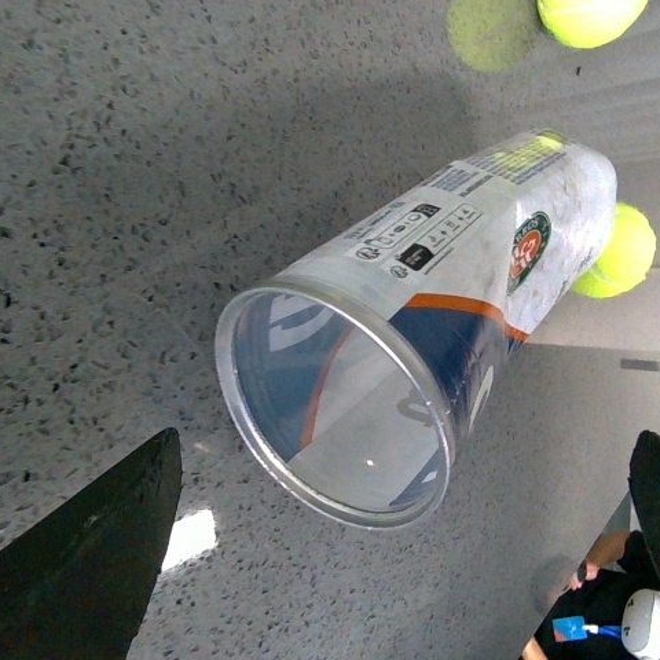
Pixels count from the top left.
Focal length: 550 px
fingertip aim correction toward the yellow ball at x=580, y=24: right: 13.5cm, up: 6.9cm
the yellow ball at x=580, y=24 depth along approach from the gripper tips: 31.3cm
